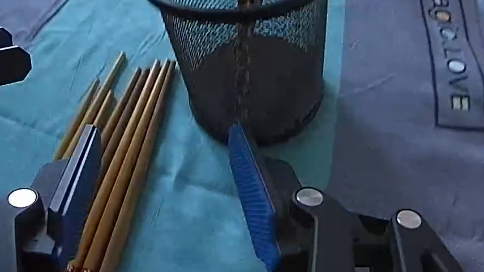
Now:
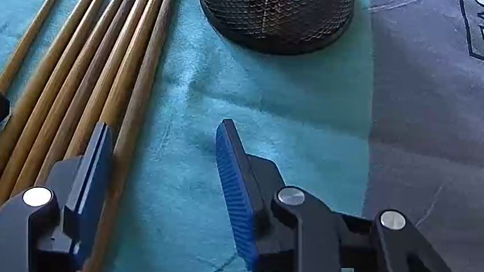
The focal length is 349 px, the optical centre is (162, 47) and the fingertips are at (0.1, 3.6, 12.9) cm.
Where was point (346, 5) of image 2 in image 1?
[311, 100]
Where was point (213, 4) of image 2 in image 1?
[197, 105]
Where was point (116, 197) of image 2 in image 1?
[115, 260]
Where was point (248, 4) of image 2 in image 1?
[224, 108]
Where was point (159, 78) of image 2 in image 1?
[152, 169]
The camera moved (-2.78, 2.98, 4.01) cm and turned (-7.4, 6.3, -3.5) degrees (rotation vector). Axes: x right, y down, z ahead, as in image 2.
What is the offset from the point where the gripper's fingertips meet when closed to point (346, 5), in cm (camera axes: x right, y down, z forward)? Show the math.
In image 1: (311, 100)
Lens distortion: too large to triangulate
Depth by eye ~ 13.8 cm
Right of the camera ~ 8.1 cm
Down from the camera ~ -1.9 cm
From the fingertips = (right, down, depth) - fingertips = (8.1, -1.9, 13.8) - (0.1, 3.6, 12.9) = (8.0, -5.5, 0.9) cm
Between the fingers? no
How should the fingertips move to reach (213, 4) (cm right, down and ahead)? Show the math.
In image 1: (197, 105)
Lens distortion: small
Without the rotation = (197, 105) rotated by (7.4, -6.3, 3.5) degrees = (156, 60)
Parallax in x = 156 - 213 = -57 px
Pixels from centre = 156 - 162 = -6 px
Depth = (focal length * move right - pixels from centre * move ahead) / parallax = (349 * (-2.78) - (-6) * 4.01) / (-57) = (-970.22 - (-24.06)) / (-57) = -946.16 / (-57) = 16.6 cm
Right of the camera = (x - centre x) * depth / focal length = (213 - 162) * 16.6 / 349 = 2.4 cm
Down from the camera = (y - centre y) * depth / focal length = (4 - 47) * 16.6 / 349 = -2.0 cm
From the fingertips = (right, down, depth) - fingertips = (2.4, -2.0, 16.6) - (0.1, 3.6, 12.9) = (2.3, -5.6, 3.7) cm
Between the fingers? no
